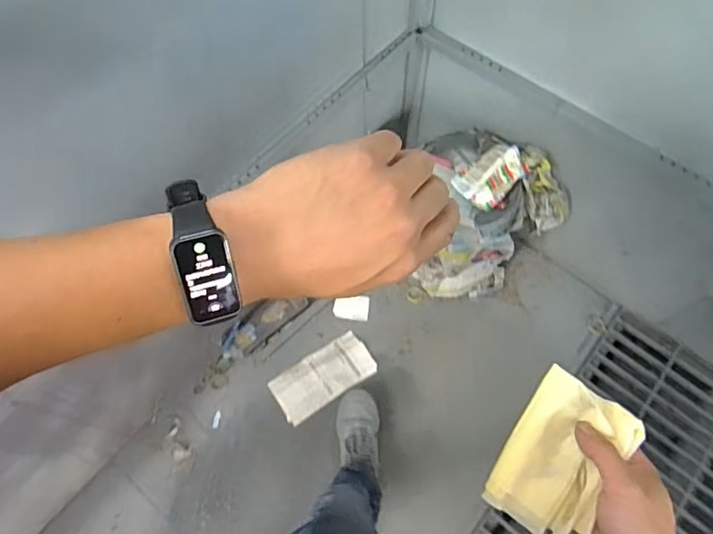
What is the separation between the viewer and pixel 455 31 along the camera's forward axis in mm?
1139

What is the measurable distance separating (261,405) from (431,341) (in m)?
0.491

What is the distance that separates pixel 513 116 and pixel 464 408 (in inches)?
30.60

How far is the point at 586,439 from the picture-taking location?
430 millimetres

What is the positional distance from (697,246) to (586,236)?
0.325m

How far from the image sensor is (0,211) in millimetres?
644

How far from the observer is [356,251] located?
272 millimetres

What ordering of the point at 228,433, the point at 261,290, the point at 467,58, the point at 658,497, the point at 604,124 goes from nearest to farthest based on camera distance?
the point at 261,290 < the point at 658,497 < the point at 604,124 < the point at 467,58 < the point at 228,433

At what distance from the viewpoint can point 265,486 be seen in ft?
4.376

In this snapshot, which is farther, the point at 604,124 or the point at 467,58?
the point at 467,58

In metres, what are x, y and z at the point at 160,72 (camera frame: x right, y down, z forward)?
(-0.270, -0.272, 0.726)

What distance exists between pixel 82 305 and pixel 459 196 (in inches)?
42.93

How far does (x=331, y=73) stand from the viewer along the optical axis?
1052 millimetres

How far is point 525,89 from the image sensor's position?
113.5 cm

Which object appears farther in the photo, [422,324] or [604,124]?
[422,324]

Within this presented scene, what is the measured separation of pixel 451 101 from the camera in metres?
1.349

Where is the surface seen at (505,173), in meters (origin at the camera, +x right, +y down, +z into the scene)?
(0.345, -0.218, 1.203)

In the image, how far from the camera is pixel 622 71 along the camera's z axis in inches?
37.21

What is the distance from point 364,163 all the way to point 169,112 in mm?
604

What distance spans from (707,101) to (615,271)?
2.026 ft

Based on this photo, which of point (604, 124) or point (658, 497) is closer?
point (658, 497)

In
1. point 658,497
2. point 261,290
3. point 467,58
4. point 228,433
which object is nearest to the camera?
point 261,290

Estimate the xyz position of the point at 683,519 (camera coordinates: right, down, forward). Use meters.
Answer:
(0.827, 0.632, 1.352)
